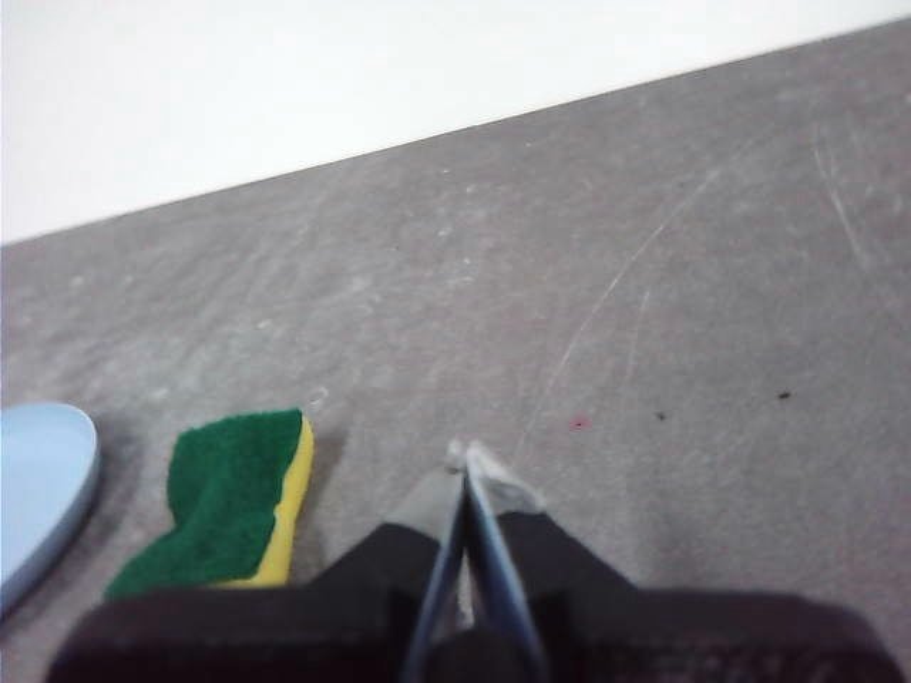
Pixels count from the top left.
Seen from the wrist camera, the sponge sits off the gripper axis vertically, at 9 centimeters down.
For alignment with the light blue plate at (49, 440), the direction of travel is left.
The axial distance from the jaws to the sponge is 13 centimeters.
The arm's lateral step to align the jaws with the sponge is 10 centimeters to the left.
